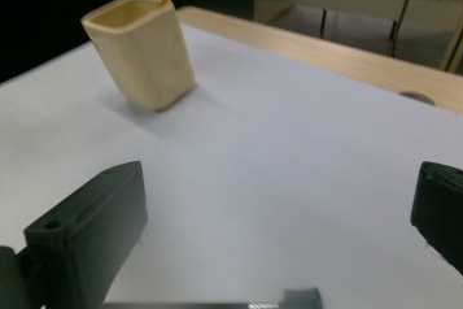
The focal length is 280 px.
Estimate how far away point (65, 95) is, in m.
0.421
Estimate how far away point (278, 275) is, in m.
0.209
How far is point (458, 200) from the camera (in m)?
0.067
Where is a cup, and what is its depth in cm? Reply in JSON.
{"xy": [143, 52], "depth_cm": 30.0}
